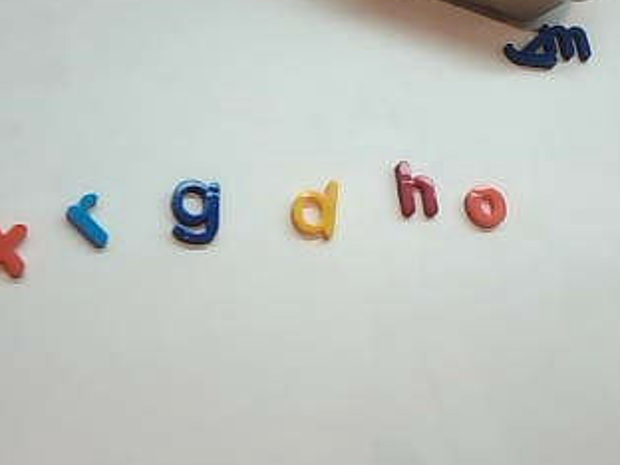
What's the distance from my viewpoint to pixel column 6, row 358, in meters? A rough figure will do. Estimated at 0.40 meters.
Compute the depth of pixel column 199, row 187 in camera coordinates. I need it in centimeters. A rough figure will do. About 45 centimeters from the camera.
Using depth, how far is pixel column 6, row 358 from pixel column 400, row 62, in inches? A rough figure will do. Approximately 11 inches.
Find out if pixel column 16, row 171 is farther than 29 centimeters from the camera Yes.
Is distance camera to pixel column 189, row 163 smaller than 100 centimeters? Yes.
